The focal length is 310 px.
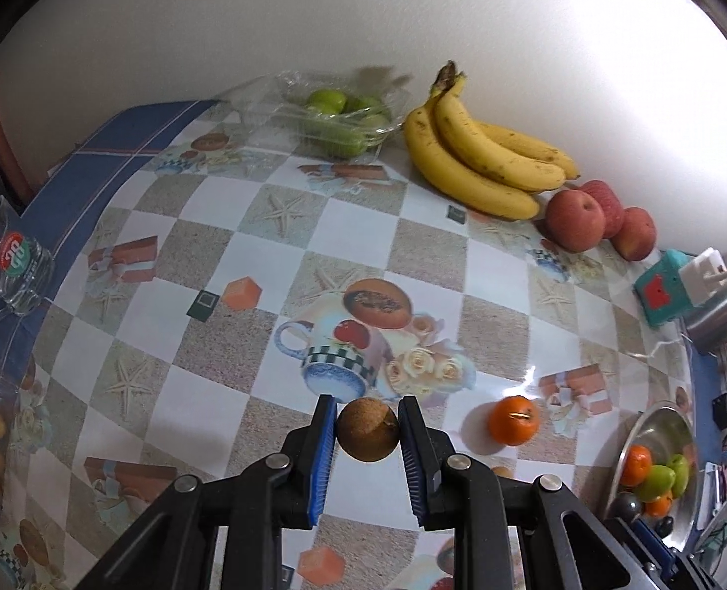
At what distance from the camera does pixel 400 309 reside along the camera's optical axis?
22.7cm

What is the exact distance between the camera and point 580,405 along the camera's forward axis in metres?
0.205

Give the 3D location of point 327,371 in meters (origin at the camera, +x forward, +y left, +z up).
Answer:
(0.198, 0.024, -0.051)

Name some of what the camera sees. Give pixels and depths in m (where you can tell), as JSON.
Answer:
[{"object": "glass mug", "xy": [7, 265]}, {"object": "small brown round fruit", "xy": [367, 431], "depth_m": 0.103}]

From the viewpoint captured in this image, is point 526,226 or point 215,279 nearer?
point 215,279

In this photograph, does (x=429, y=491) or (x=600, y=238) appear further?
(x=600, y=238)

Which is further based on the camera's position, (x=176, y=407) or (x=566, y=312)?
(x=566, y=312)

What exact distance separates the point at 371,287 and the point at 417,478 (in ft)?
0.564

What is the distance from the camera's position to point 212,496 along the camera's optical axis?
0.058 metres

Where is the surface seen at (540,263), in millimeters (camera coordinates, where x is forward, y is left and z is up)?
(271, -177, 35)

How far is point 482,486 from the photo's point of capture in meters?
0.059

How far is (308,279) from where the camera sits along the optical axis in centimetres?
23.0

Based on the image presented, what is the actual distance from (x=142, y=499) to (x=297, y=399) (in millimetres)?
139

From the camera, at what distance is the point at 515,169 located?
25.7cm

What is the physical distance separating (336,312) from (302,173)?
0.512 feet

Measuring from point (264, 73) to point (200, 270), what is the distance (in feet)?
1.058

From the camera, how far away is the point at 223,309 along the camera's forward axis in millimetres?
209

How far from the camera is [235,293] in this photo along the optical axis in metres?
0.217
